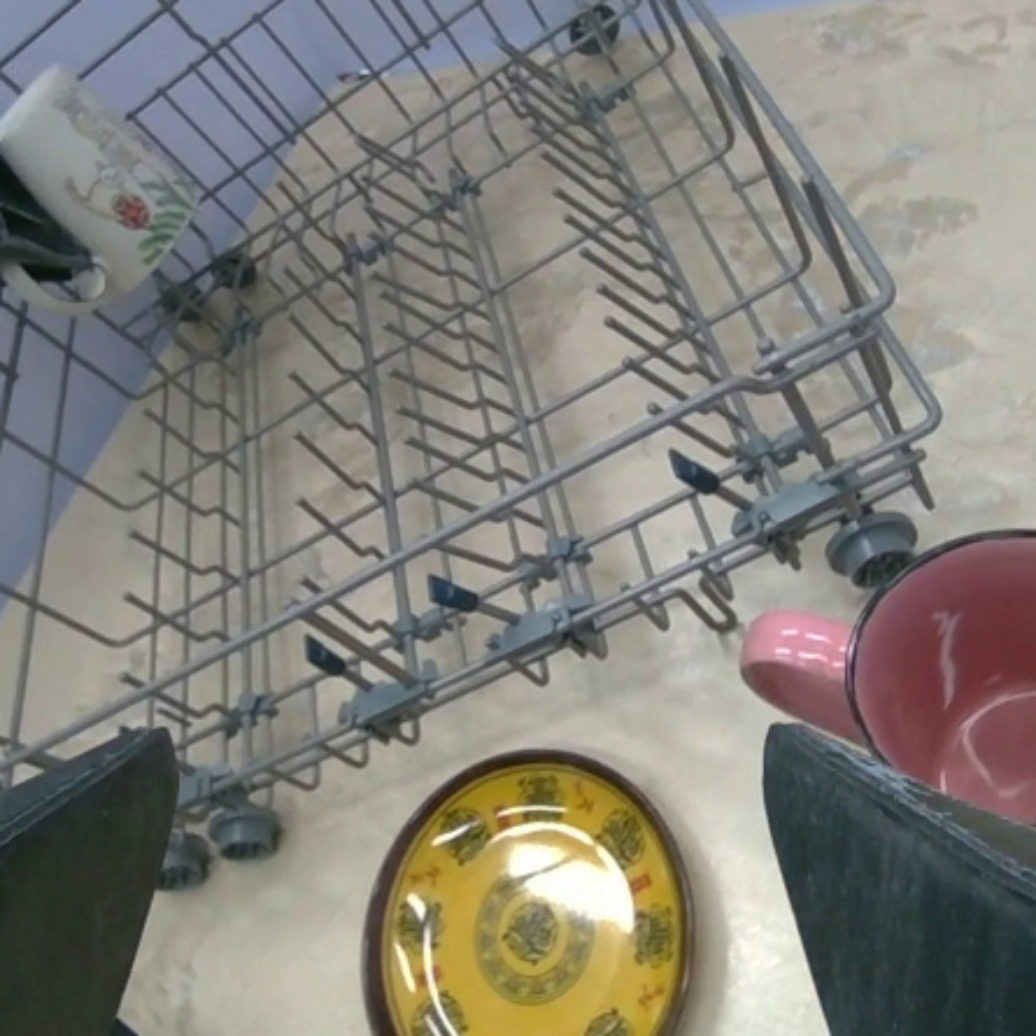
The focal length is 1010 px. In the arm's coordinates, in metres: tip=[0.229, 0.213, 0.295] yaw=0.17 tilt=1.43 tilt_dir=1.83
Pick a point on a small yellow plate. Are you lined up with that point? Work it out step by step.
Small yellow plate: at (529, 902)
Where the gripper would land if lowered vertically: below the picture
Error right in the picture ~ -0.134 m
Error up in the picture ~ 0.066 m
Picture right, in the arm's axes = (cos(yaw), sin(yaw)) = (cos(0.17), sin(0.17)) = (0.986, 0.169)
Picture up, in the arm's axes = (-sin(yaw), cos(yaw)) = (-0.169, 0.986)
Move = error right * picture right + error up * picture up = -0.134 * (0.986, 0.169) + 0.066 * (-0.169, 0.986) = (-0.143, 0.042) m
Target = tip + move = (0.229, 0.213) + (-0.143, 0.042) = (0.086, 0.255) m
Length of the move = sqrt((-0.143)**2 + 0.042**2) = 0.149 m
Lined up (within 0.02 m)? 0.149 >= 0.02, so no
